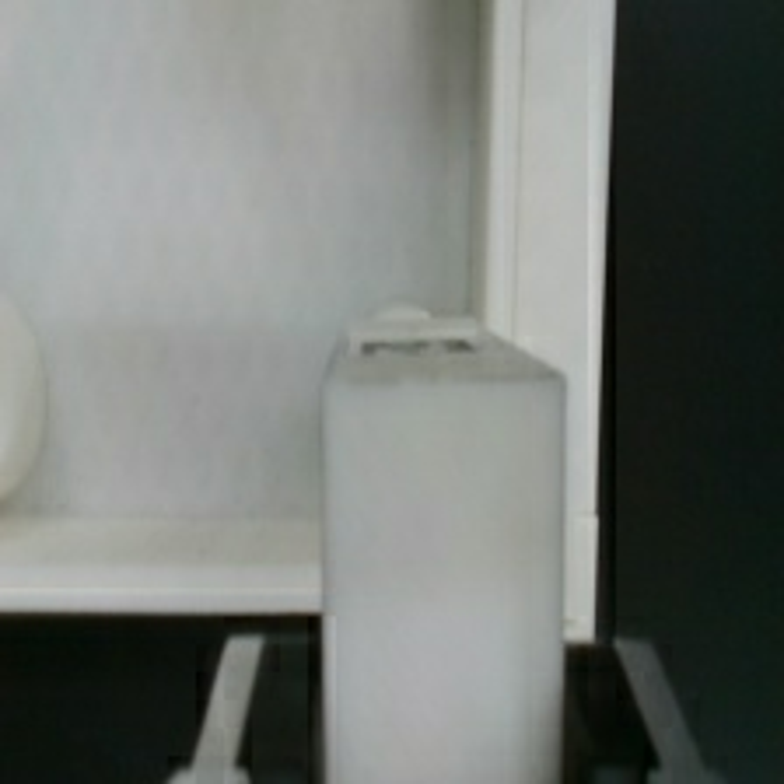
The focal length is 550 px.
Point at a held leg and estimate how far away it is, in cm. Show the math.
Position in the image: (449, 526)
Endpoints: (323, 546), (561, 546)
Span in the image = 561 - 323 = 238 px
True span ≈ 2.9 cm
Depth = focal length * true span / span in the image = 550 * 2.9 / 238 = 6.7 cm
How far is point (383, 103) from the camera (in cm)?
15.1
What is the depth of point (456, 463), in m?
0.065
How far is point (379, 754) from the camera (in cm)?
6.7
